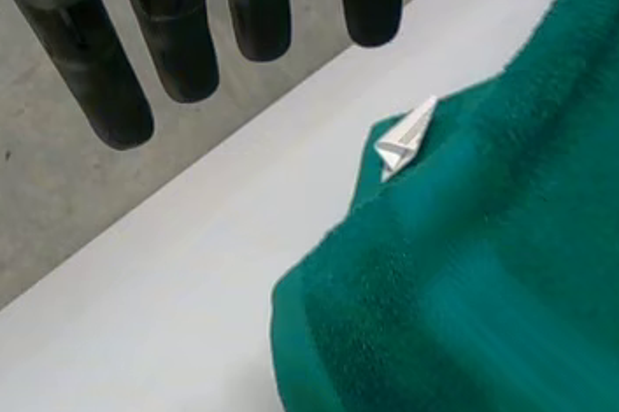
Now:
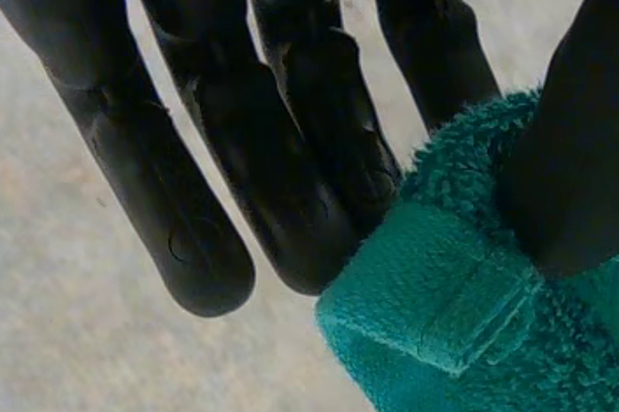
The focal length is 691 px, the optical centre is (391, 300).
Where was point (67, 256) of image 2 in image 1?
out of view
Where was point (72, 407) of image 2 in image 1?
out of view
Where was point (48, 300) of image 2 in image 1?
out of view
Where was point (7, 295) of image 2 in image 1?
out of view
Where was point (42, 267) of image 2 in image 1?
out of view
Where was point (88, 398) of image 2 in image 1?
out of view
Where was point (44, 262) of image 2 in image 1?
out of view
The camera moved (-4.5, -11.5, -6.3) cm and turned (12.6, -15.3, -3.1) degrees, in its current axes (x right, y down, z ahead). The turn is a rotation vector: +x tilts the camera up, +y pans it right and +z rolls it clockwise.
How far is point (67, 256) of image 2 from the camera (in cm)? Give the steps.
Same point in image 1: out of view, so can't triangulate
Depth ≈ 65.9 cm
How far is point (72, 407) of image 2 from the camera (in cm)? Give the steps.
Same point in image 1: out of view, so can't triangulate
Depth ≈ 66.9 cm
